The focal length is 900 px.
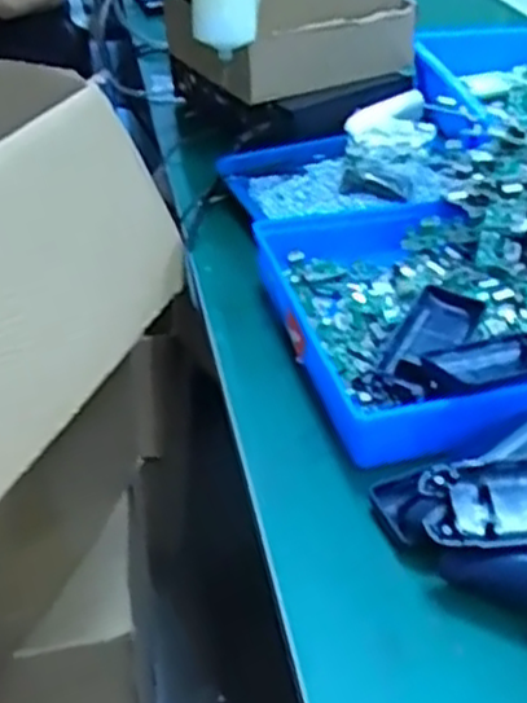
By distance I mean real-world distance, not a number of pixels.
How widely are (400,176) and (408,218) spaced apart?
11.9 centimetres

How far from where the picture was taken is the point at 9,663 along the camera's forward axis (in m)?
0.815

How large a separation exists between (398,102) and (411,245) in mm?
283

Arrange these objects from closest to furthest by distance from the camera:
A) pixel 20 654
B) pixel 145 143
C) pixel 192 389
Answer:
pixel 20 654, pixel 192 389, pixel 145 143

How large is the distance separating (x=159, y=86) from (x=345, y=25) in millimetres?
292

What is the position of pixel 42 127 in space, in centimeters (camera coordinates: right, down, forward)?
(-16.5, -16.7, 66.4)

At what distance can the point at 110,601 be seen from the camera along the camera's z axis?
829mm

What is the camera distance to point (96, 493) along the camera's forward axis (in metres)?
0.875

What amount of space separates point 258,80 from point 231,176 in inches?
4.56

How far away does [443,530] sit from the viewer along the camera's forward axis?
447 mm

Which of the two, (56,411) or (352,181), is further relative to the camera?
(352,181)

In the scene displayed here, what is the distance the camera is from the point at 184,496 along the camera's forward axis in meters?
1.343

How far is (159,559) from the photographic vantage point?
1.329 metres

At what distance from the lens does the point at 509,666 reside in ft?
1.434

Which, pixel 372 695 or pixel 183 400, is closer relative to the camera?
pixel 372 695

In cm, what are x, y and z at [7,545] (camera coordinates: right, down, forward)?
(-22.5, 16.9, 81.8)

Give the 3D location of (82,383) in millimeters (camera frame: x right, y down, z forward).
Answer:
(-130, 23, 656)

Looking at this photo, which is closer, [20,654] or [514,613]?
[514,613]

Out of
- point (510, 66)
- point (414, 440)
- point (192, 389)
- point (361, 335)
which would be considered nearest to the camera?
point (414, 440)

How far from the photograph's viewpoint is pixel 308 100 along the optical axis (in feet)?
2.895

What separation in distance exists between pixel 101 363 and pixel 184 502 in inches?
27.22

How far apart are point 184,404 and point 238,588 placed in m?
0.268

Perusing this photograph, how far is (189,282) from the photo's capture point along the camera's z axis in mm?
744
